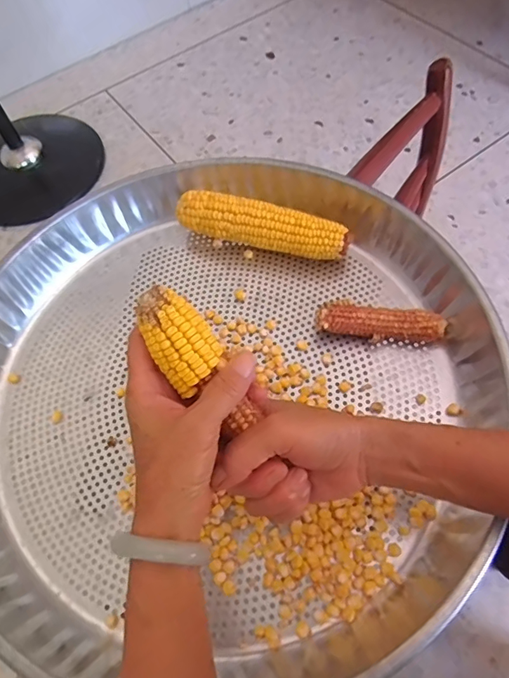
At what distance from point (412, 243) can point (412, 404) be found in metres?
0.166

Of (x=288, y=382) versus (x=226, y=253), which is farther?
(x=226, y=253)

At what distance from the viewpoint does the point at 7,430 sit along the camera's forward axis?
0.442 meters

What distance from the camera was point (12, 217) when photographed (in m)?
1.162

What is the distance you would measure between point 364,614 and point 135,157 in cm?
114.5

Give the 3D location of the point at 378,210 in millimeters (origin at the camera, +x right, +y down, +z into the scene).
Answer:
(132, -137, 486)

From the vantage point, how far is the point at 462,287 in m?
0.436

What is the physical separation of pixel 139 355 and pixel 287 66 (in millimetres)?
1347

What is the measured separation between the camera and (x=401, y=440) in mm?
302

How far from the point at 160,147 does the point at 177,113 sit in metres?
0.137

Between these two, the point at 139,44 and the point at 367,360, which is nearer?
the point at 367,360

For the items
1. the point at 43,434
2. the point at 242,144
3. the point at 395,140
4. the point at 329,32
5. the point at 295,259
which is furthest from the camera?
the point at 329,32

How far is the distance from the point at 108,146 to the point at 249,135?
1.240ft

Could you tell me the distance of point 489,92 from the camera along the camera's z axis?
4.038 ft

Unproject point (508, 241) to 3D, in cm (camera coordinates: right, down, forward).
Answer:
(54.8, -21.0, 98.7)

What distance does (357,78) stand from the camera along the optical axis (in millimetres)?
1305

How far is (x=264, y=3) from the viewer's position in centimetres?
153.9

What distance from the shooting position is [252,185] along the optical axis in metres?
0.526

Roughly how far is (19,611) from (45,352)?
0.241 metres

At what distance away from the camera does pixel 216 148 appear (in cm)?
119.1

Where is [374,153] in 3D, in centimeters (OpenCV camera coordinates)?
(16.2, -25.1, 61.6)

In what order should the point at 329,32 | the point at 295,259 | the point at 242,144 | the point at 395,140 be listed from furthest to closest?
the point at 329,32 > the point at 242,144 > the point at 395,140 > the point at 295,259

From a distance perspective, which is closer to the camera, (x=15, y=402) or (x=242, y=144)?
(x=15, y=402)
